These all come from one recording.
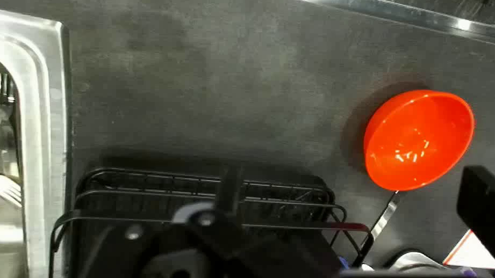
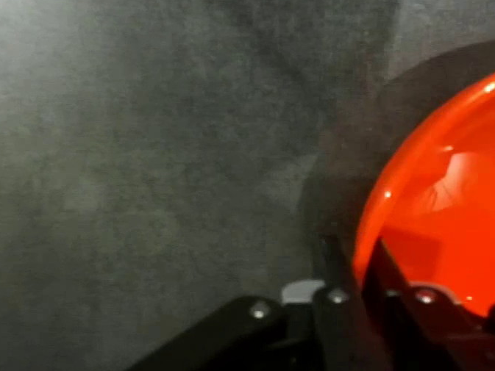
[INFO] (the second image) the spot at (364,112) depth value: 180 millimeters
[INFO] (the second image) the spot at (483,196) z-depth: 175 millimeters
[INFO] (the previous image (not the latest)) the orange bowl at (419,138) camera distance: 487 millimeters
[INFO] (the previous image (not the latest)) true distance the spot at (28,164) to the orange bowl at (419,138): 446 millimeters
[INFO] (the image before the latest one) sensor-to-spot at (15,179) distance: 582 millimeters
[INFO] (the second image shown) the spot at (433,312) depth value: 119 millimeters
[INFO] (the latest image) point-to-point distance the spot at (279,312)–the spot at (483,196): 94 millimeters
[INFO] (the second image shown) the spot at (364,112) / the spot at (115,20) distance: 84 millimeters
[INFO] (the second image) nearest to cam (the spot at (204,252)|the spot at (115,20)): the spot at (115,20)
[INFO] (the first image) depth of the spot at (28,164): 419 millimeters
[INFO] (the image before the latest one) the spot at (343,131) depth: 475 millimeters
